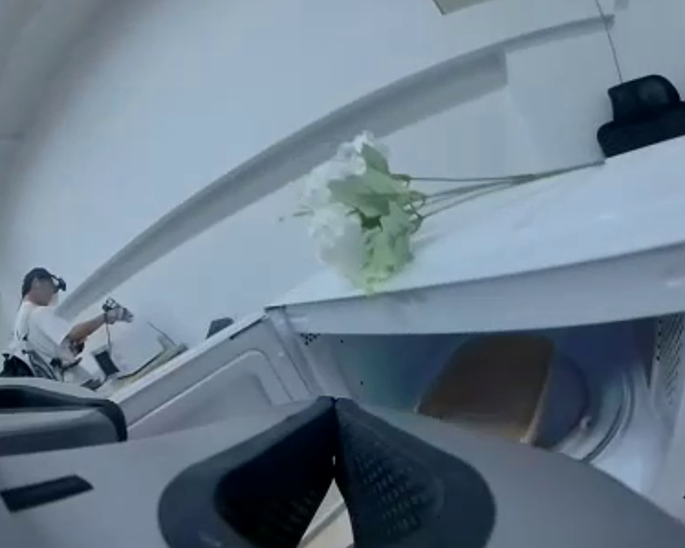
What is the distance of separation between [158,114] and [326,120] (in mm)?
969

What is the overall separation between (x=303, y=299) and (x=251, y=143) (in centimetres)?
119.6

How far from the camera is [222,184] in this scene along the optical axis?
1.342 m

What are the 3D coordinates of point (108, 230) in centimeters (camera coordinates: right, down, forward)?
(-158.4, -29.2, 151.2)

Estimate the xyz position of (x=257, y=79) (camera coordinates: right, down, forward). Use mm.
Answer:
(-391, -900, 1078)

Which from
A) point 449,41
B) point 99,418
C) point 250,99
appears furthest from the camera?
point 250,99

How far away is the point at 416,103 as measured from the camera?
1104 millimetres

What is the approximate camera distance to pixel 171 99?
1172mm

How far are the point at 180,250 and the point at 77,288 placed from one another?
131.0 cm

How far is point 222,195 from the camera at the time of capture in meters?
1.385

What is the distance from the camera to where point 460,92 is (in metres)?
1.049

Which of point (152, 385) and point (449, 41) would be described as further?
point (449, 41)

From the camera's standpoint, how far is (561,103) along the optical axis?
91.6cm

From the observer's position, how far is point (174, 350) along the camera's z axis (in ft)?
5.755

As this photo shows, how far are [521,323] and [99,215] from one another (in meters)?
2.272

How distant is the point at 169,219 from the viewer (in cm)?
144.5

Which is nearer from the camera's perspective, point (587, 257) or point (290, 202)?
point (587, 257)

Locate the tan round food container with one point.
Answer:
(504, 383)
